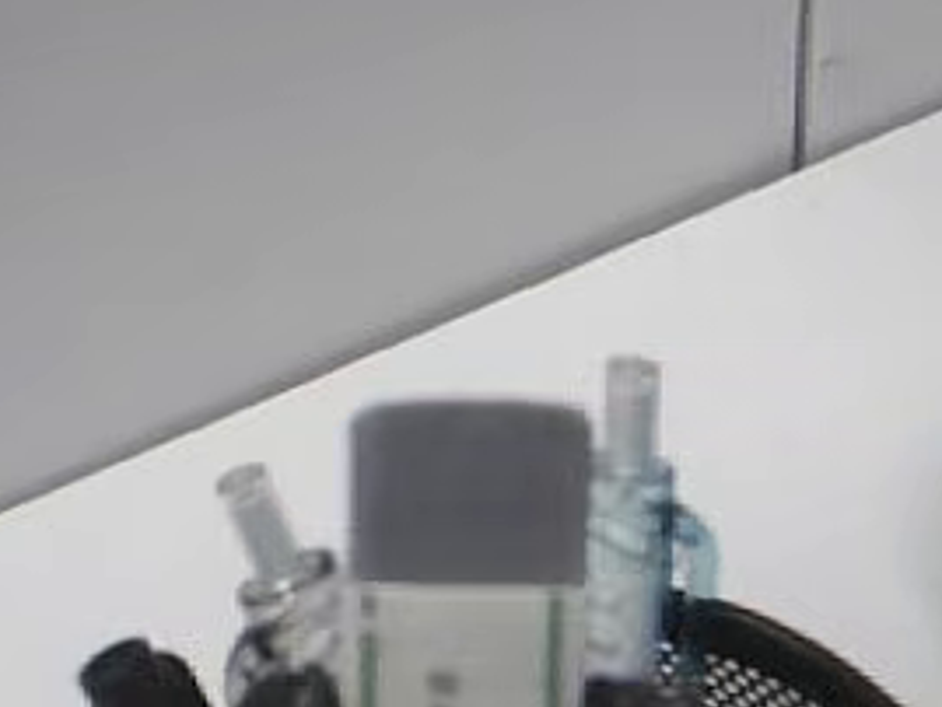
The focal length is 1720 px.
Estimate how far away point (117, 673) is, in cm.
17.0
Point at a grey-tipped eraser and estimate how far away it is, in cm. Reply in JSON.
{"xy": [467, 484], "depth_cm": 10.6}
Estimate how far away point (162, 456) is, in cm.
35.1
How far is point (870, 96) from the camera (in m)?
0.41
